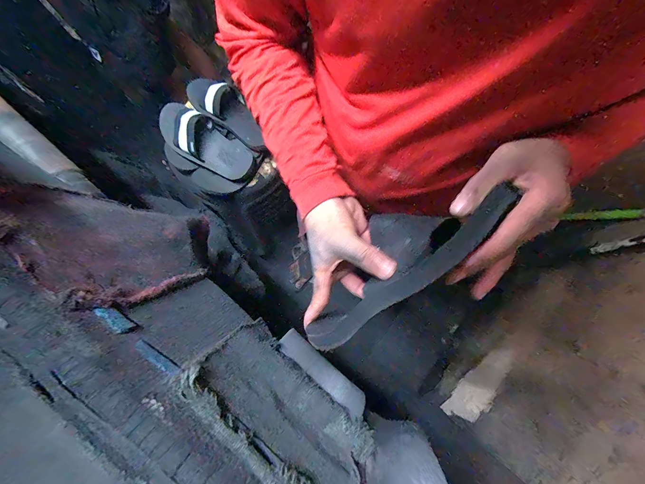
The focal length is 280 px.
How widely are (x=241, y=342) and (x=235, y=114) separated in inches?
23.42

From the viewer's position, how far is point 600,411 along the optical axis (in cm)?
53.8

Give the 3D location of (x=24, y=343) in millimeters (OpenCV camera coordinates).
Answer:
(-162, 55, 155)

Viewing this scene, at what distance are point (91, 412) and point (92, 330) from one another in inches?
1.90

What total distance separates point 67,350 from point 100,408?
0.121 feet

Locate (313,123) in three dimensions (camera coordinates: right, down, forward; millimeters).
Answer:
(-10, -133, 319)

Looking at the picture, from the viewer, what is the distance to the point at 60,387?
15.1 centimetres

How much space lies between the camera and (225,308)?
0.914 ft

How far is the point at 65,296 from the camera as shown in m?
0.177

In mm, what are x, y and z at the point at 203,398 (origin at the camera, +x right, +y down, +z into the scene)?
(-76, 99, 182)

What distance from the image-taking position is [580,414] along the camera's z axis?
0.567 metres

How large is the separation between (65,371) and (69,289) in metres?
0.055

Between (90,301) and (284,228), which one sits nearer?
(90,301)

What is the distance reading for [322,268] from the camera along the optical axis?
30.1 cm

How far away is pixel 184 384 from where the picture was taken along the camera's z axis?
0.593ft

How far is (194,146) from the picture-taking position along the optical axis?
64.1cm

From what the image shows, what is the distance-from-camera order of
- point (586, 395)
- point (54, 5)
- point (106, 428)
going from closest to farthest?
point (106, 428) < point (54, 5) < point (586, 395)

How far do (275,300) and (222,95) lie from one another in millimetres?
510

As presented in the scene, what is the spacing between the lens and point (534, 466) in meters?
0.571

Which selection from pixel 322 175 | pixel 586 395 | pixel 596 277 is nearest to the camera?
pixel 322 175

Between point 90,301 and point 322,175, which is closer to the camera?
point 90,301

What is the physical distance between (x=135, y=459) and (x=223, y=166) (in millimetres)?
634

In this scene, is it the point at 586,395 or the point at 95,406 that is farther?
the point at 586,395
